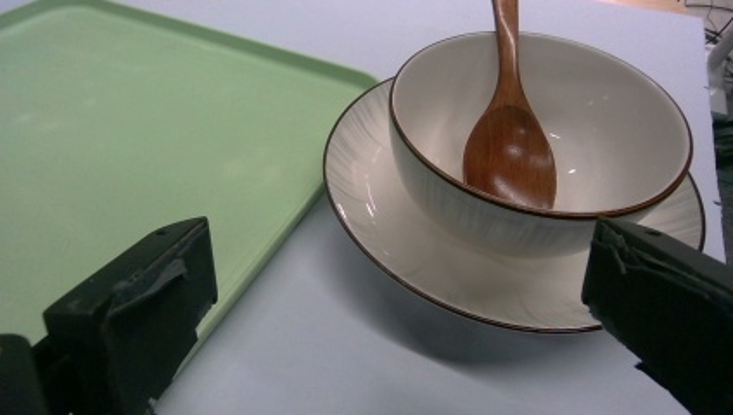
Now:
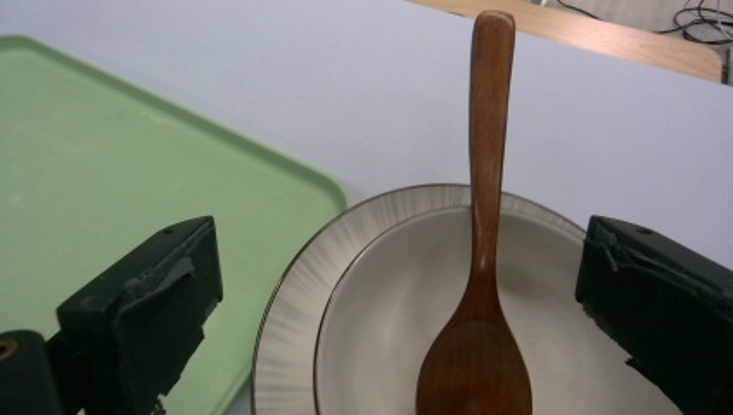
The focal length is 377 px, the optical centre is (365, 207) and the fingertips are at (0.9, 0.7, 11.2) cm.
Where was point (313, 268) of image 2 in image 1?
[361, 121]
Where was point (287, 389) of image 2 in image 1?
[351, 196]
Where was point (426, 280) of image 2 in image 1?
[459, 113]
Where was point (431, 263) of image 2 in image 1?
[463, 94]
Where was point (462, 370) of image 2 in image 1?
[497, 148]
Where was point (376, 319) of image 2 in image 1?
[421, 137]
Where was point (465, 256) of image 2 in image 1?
[494, 69]
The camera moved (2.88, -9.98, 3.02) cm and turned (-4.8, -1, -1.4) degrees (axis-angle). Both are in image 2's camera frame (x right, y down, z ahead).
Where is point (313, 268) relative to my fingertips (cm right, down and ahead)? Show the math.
Match in image 1: (361, 121)
Lens distortion: small
Corrected for the turn = (361, 121) rotated by (4.8, 1, 1.4) degrees = (370, 87)
Shift in y = 87 - 268 = -181 px
Pixels from centre = 87 - 207 = -120 px
Depth = (focal length · move down - pixels from centre · move ahead) / shift = (377 · (-9.98) - (-120) · 3.02) / (-181) = (-3762.46 - (-362.4)) / (-181) = -3400.06 / (-181) = 18.8 cm
Right of the camera = (x - centre x) · depth / focal length = (313 - 365) · 18.8 / 377 = -2.6 cm
Down from the camera = (y - centre y) · depth / focal length = (268 - 207) · 18.8 / 377 = 3.0 cm
Offset = (right, down, depth) - fingertips = (-2.6, 3.0, 18.8) - (0.9, 0.7, 11.2) = (-3.5, 2.3, 7.6) cm
Between the fingers? no
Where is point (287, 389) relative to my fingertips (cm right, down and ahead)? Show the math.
Match in image 1: (351, 196)
Lens distortion: small
Corrected for the turn = (351, 196) rotated by (4.8, 1, 1.4) degrees = (358, 164)
Shift in y = 164 - 389 = -225 px
Pixels from centre = 164 - 207 = -43 px
Depth = (focal length · move down - pixels from centre · move ahead) / shift = (377 · (-9.98) - (-43) · 3.02) / (-225) = (-3762.46 - (-129.86)) / (-225) = -3632.6 / (-225) = 16.1 cm
Right of the camera = (x - centre x) · depth / focal length = (287 - 365) · 16.1 / 377 = -3.3 cm
Down from the camera = (y - centre y) · depth / focal length = (389 - 207) · 16.1 / 377 = 7.8 cm
Offset = (right, down, depth) - fingertips = (-3.3, 7.8, 16.1) - (0.9, 0.7, 11.2) = (-4.2, 7.1, 4.9) cm
Between the fingers? no
